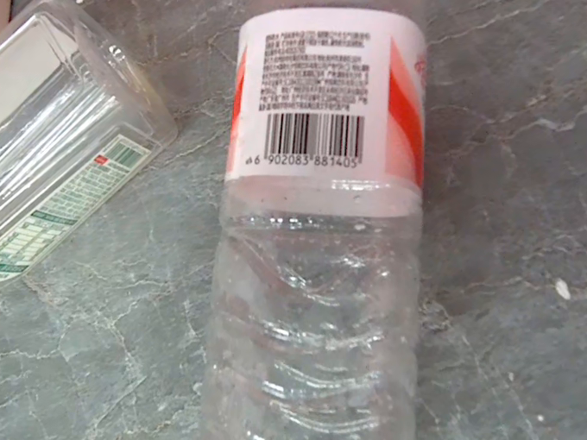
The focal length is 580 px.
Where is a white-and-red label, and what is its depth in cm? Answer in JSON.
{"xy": [331, 67], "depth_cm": 16.9}
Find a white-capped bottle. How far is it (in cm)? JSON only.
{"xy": [308, 391], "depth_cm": 15.8}
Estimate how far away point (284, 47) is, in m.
0.174
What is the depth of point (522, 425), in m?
0.191
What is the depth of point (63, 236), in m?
0.236
